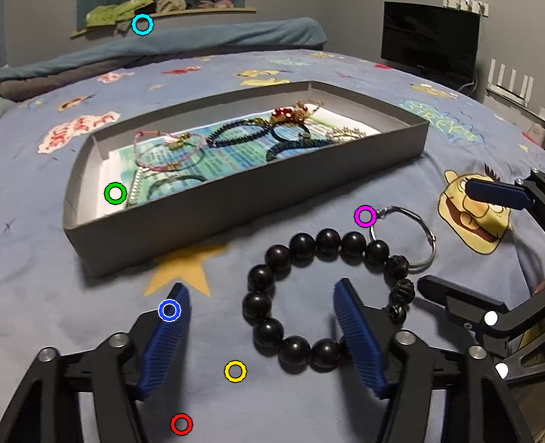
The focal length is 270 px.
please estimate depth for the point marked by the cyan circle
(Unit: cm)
About 156.1 centimeters

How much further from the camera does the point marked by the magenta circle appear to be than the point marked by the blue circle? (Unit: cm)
About 7.8 centimeters

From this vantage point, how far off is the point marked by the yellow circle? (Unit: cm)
About 10.8 centimeters

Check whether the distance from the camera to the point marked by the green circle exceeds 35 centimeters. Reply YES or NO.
NO

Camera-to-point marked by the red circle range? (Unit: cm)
About 8.6 centimeters

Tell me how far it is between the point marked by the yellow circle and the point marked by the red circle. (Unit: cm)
About 3.6 centimeters

